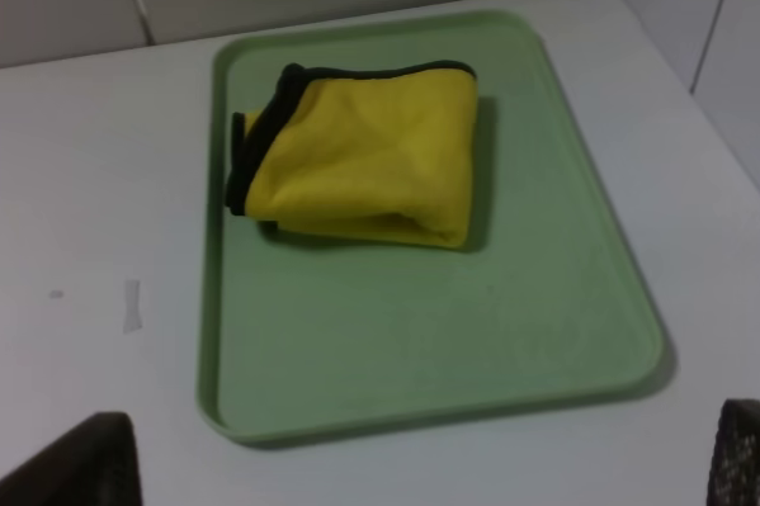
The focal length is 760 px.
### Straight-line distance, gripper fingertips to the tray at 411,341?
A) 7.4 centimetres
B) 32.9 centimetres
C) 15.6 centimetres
B

